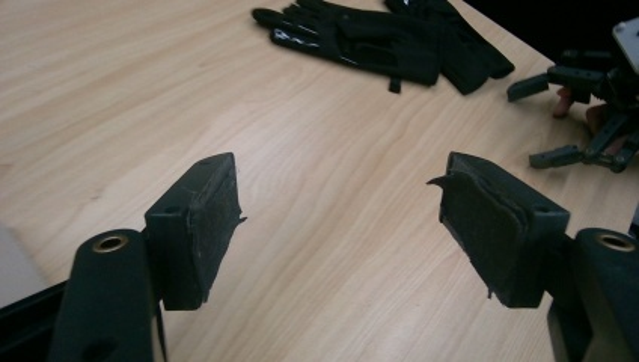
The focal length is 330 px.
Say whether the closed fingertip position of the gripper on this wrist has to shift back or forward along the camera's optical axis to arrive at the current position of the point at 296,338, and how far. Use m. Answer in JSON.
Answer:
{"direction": "forward", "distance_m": 0.115}

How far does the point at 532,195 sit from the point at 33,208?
0.986ft

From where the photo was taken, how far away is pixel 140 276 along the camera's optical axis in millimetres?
61

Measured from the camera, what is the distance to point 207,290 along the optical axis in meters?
0.081

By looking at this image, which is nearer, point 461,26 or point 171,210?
point 171,210

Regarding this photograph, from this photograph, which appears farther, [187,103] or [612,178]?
[612,178]

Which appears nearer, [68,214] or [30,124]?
[68,214]

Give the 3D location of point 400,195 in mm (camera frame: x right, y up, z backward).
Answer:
(72, -13, -296)

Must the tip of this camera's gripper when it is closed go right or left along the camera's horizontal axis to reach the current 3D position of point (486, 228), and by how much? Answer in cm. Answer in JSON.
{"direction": "right", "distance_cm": 3.3}

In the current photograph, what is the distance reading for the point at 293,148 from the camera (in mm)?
299

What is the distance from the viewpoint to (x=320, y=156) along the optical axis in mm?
300

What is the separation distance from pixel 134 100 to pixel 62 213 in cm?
11.4

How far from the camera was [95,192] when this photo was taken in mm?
248

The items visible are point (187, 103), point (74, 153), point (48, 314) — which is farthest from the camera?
point (187, 103)

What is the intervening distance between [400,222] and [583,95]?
26.0cm

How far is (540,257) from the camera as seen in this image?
0.072 metres

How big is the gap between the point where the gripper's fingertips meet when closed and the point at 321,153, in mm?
193

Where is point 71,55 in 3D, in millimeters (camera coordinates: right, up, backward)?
(-232, 118, -304)

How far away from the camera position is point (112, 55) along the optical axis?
31.2cm

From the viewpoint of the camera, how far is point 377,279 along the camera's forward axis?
0.256 metres

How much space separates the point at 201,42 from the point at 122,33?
7.6 centimetres

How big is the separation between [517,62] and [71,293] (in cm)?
51.3

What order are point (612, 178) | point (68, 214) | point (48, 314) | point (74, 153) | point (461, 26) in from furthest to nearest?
point (461, 26), point (612, 178), point (74, 153), point (68, 214), point (48, 314)

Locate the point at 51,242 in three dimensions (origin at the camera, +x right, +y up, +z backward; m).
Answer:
(-0.186, -0.042, -0.226)

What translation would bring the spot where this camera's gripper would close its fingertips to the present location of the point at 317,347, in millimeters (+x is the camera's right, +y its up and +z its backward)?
(-12, -113, -115)

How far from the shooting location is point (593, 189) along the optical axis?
0.344m

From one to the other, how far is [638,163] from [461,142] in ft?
0.733
